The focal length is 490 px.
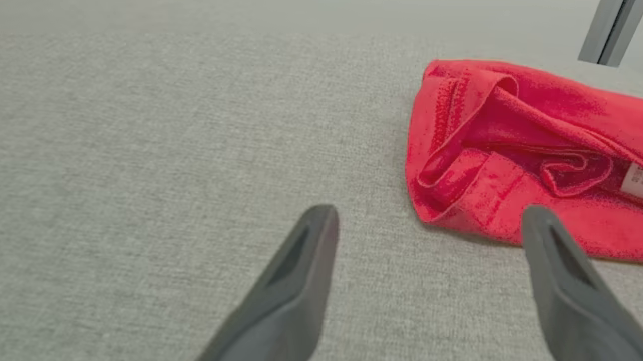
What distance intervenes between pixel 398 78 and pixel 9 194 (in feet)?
0.652

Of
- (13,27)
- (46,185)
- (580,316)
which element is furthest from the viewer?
(13,27)

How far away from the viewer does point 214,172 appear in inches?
9.08

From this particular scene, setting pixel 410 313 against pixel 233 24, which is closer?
pixel 410 313

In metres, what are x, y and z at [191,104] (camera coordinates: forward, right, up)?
(0.273, -0.064, 0.039)

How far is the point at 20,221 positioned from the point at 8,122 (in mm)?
73

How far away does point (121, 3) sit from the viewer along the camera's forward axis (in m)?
0.388

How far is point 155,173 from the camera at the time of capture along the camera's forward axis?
0.230 m

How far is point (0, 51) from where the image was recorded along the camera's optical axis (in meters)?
0.319

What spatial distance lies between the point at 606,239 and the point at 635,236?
1.4 cm

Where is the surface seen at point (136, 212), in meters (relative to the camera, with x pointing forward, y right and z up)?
(0.212, -0.069, -0.012)

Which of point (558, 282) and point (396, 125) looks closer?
point (558, 282)

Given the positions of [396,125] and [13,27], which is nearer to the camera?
[396,125]

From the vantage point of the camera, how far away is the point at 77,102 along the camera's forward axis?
0.274 metres

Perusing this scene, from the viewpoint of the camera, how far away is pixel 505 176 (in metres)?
0.203

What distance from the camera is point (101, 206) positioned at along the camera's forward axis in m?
0.215

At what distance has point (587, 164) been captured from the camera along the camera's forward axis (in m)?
0.194

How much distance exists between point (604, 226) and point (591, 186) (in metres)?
0.020

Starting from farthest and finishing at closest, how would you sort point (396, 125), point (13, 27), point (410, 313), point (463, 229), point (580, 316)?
point (13, 27), point (396, 125), point (463, 229), point (410, 313), point (580, 316)

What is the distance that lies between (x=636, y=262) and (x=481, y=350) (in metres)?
0.084

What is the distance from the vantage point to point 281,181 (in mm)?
225

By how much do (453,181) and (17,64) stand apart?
248mm

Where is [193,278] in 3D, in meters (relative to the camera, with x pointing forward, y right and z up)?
(0.186, -0.043, -0.034)
